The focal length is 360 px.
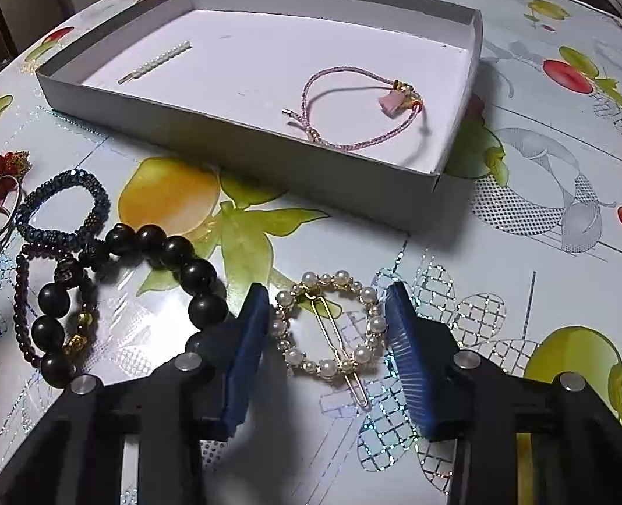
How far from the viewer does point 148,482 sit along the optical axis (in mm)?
48

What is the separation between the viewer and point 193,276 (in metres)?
0.127

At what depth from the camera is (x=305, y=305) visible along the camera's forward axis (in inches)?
5.21

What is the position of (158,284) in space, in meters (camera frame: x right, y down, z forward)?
(-0.063, 0.015, 0.139)

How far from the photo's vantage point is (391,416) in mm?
109

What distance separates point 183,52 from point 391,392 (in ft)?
0.899

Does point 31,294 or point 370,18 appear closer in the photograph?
point 31,294

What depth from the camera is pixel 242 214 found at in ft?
0.512

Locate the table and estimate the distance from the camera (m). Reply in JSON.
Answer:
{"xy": [532, 233], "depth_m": 0.143}

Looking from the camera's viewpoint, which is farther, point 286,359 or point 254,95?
point 254,95

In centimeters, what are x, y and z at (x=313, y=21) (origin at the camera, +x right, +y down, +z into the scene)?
(0.0, -19.3, 25.6)

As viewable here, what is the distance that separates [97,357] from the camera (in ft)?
0.399

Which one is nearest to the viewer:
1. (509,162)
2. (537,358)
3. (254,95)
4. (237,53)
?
(537,358)

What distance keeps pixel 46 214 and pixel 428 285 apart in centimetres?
19.9

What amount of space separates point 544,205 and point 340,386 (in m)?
0.131

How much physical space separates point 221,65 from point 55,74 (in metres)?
0.145

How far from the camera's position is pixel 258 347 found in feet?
0.336

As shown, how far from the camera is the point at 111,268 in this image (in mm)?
143
